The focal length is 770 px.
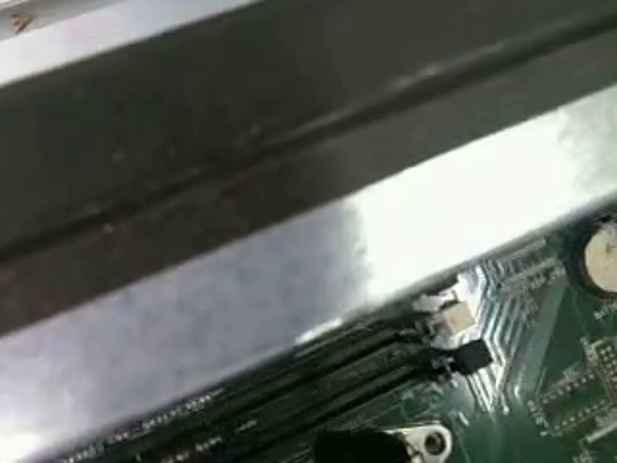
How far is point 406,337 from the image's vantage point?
19.4cm

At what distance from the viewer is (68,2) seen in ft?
0.700

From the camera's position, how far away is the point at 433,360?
19.1cm

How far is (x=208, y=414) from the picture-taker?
185 mm

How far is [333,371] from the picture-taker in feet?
0.628

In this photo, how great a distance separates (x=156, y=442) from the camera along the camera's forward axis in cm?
18.2

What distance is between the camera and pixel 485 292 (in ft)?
0.668

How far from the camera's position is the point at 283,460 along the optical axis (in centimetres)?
18.7

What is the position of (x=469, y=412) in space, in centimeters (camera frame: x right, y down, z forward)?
(4.1, 4.6, 20.0)

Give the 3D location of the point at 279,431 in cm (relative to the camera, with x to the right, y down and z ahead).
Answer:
(-0.7, 4.8, 18.7)

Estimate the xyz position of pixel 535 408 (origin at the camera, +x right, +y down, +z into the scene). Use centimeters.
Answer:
(5.9, 4.6, 20.3)

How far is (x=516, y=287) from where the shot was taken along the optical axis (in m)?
0.206
